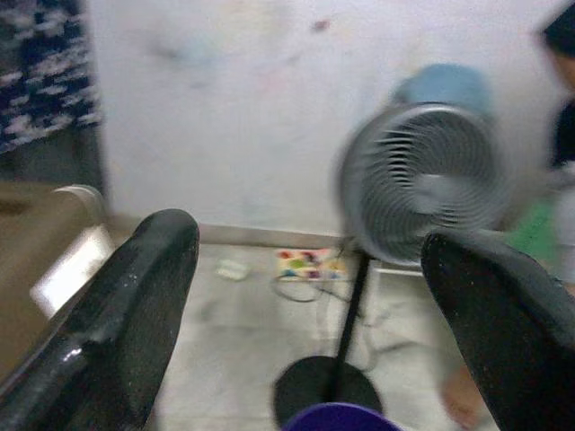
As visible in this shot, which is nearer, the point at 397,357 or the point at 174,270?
the point at 174,270

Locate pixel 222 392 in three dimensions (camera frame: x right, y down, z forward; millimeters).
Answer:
(-168, 439, 906)

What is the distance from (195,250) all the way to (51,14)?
1.031m

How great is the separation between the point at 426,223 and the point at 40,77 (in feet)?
2.968

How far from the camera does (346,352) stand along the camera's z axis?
0.798 meters

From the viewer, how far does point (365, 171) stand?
514 mm

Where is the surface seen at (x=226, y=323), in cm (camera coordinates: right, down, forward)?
(-18.9, 32.3, 109.6)

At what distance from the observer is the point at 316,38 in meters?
1.157

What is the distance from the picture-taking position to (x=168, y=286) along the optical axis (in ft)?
0.250

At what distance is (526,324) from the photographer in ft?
0.206

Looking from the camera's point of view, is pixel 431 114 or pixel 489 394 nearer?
pixel 489 394

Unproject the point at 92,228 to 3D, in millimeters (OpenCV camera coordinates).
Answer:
(-183, 12, 339)

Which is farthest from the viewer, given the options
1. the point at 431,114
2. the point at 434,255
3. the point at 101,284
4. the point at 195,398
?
the point at 195,398

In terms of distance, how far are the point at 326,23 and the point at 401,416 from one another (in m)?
1.135

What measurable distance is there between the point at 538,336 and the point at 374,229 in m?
0.494

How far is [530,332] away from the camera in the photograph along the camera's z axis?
0.062 m

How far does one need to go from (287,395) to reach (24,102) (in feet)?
2.956

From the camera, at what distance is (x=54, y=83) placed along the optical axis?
88.9 cm

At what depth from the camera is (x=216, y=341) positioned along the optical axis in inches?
40.77

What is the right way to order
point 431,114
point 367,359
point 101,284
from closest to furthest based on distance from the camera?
1. point 101,284
2. point 431,114
3. point 367,359

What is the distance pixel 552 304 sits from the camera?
0.203 ft

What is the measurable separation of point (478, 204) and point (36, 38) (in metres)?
0.975

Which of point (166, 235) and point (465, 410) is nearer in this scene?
point (166, 235)
